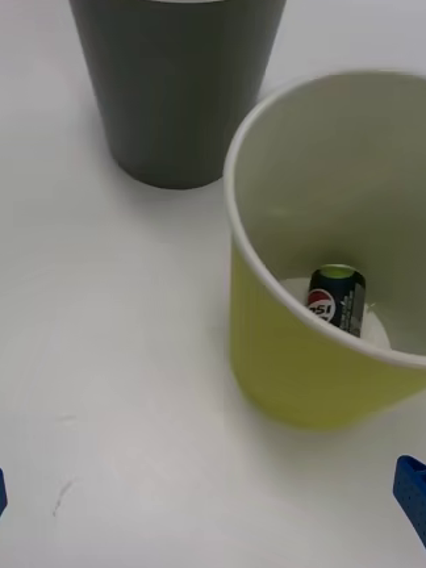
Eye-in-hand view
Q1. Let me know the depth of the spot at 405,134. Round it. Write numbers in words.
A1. thirty-seven centimetres

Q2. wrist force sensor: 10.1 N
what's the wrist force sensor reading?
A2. the wrist force sensor reads 10.1 N.

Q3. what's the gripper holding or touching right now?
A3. nothing

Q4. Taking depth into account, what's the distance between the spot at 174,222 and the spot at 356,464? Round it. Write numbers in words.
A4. thirty centimetres

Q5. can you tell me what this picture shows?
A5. a yellow-green cup with a small dark pepsi can inside it, next to a dark grey cup on a white surface, with blue gripper tips at the edges.

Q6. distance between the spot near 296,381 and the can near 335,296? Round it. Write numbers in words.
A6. thirteen centimetres

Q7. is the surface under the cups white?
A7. yes, the surface is white.

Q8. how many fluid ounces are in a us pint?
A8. 16 fluid ounces

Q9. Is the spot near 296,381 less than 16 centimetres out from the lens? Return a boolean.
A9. false

